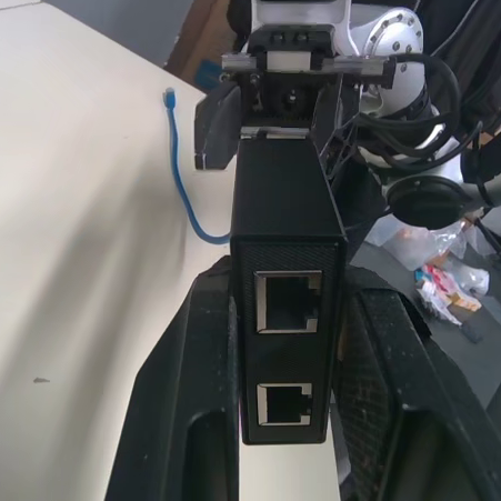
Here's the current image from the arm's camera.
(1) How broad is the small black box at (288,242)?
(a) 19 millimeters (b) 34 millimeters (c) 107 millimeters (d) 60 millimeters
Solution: a
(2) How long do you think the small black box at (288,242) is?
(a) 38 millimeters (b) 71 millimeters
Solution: b
